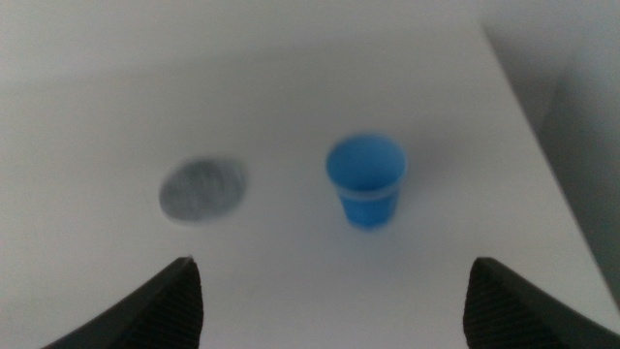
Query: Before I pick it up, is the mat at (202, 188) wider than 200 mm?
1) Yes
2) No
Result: 2) No
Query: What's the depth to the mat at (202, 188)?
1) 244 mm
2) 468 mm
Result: 2) 468 mm
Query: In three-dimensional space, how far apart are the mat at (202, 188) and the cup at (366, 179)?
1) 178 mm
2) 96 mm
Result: 1) 178 mm
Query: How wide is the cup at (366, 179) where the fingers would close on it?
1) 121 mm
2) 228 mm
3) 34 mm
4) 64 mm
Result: 4) 64 mm
